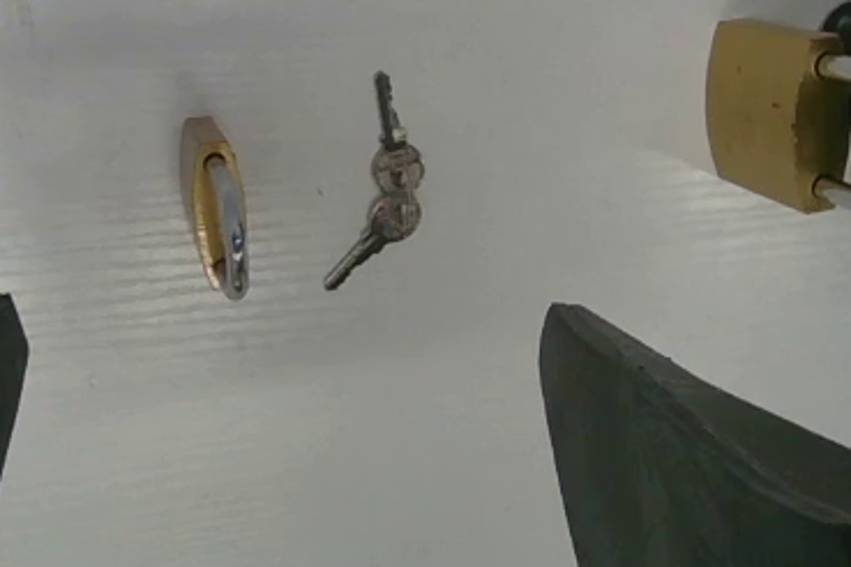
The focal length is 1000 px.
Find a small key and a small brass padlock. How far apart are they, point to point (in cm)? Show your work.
Small key: pixel (393, 208), depth ≈ 27.9 cm
Small brass padlock: pixel (787, 74), depth ≈ 25.9 cm
Offset across the image ≈ 10.7 cm
Depth offset = 27.9 − 25.9 = 2.0 cm
Distance = √(offset across the image² + depth offset²) = √(10.7² + 2.0²) = 10.9 cm
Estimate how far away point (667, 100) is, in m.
0.290
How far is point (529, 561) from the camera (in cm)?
32.8
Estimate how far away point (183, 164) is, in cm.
25.7
